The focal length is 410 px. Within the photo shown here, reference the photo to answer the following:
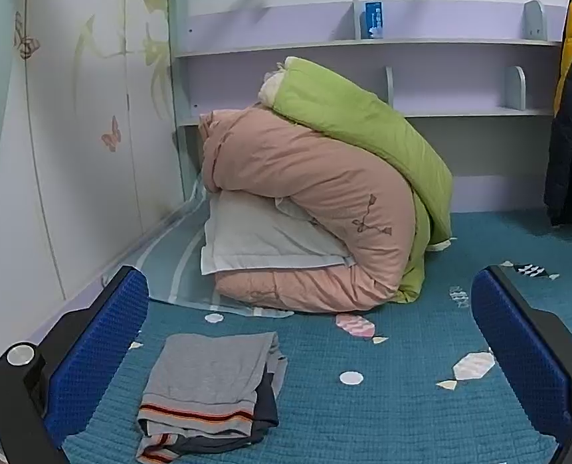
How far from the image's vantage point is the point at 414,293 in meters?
1.052

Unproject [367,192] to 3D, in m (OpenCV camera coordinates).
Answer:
(0.195, -0.092, 0.976)

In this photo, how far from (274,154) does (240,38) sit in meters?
0.687

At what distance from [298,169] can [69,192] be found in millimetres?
592

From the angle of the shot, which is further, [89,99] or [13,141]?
[89,99]

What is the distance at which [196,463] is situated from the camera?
24.70 inches

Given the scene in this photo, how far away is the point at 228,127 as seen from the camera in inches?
40.79

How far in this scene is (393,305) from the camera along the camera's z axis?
1054mm

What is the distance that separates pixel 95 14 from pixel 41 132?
0.394 metres

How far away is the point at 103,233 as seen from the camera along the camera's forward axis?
44.11 inches

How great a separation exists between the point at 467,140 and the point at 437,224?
46.1cm

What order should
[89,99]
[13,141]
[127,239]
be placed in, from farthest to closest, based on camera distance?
1. [127,239]
2. [89,99]
3. [13,141]

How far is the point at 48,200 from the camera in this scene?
2.888 feet

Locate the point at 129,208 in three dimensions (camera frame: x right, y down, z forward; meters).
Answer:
(-0.496, -0.061, 1.245)

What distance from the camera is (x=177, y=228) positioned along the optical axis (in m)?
1.342

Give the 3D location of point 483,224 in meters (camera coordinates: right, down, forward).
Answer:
(0.712, -0.006, 1.378)

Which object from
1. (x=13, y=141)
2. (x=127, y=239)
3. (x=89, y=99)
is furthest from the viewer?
(x=127, y=239)

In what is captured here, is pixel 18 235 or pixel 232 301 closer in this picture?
pixel 18 235

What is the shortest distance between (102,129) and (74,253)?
1.193 ft

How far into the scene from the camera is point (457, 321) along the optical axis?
94.6 centimetres

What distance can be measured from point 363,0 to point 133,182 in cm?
101.3

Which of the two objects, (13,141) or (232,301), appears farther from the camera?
(232,301)

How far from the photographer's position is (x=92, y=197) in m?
1.060
